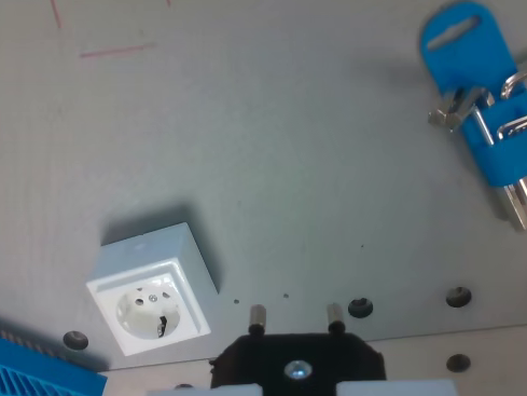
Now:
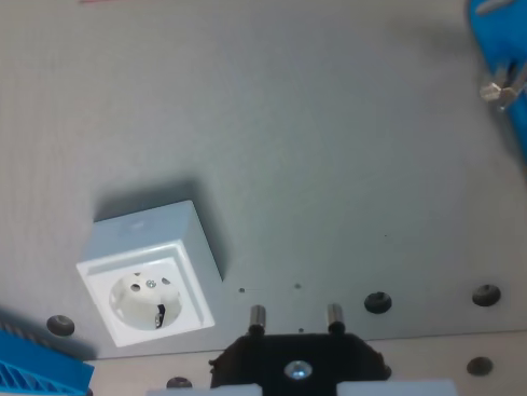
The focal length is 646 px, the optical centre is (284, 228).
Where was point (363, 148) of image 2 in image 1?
[337, 169]
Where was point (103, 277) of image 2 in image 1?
[110, 294]
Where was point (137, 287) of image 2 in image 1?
[141, 301]
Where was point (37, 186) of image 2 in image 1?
[50, 215]
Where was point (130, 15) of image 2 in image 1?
[125, 64]
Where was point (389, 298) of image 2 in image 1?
[371, 303]
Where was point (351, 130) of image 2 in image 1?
[325, 154]
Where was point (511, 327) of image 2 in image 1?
[484, 325]
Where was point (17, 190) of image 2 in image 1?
[33, 220]
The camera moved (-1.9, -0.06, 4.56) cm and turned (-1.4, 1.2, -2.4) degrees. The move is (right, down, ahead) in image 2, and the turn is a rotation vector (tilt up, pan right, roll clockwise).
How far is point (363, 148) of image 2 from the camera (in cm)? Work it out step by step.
In image 1: (337, 169)
Lens distortion: small
With the camera's turn undone = (337, 169) rotated by (1.4, -1.2, 2.4) degrees = (326, 155)
Parallax in x = 326 − 363 = -37 px
Pixels from centre = 326 − 284 = 42 px
Depth = (focal length × move right − pixels from centre × move ahead) / parallax = (646 × (-1.9) − 42 × 4.56) / (-37) = (-1227.4 − 191.52) / (-37) = -1418.92 / (-37) = 38.3 cm
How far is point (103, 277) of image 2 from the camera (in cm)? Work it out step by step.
In image 1: (110, 294)
Lens distortion: small
With the camera's turn undone = (110, 294) rotated by (1.4, -1.2, 2.4) degrees = (93, 271)
Parallax in x = 93 − 103 = -10 px
Pixels from centre = 93 − 284 = -191 px
Depth = (focal length × move right − pixels from centre × move ahead) / parallax = (646 × (-1.9) − (-191) × 4.56) / (-10) = (-1227.4 − (-870.96)) / (-10) = -356.44 / (-10) = 35.6 cm
